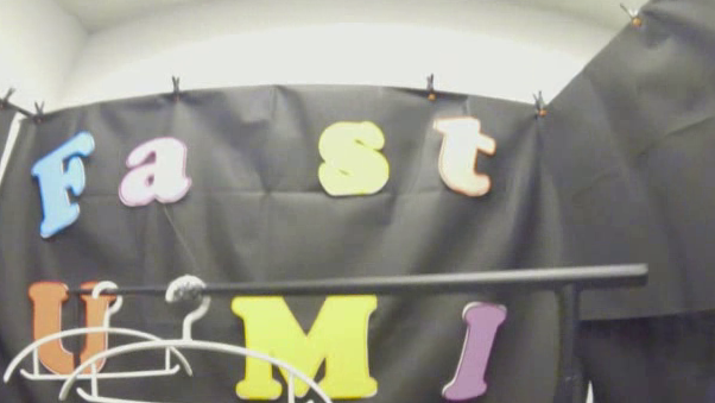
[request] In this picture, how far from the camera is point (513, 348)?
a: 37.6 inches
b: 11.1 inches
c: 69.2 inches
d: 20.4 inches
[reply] d
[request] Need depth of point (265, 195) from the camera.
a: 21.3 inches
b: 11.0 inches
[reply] a
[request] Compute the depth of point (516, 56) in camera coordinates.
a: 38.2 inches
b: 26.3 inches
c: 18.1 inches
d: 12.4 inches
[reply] a
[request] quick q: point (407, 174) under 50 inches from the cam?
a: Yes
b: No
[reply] a
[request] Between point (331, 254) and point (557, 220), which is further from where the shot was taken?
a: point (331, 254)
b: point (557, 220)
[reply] b
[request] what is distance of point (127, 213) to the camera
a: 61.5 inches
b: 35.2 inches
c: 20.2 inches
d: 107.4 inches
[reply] c
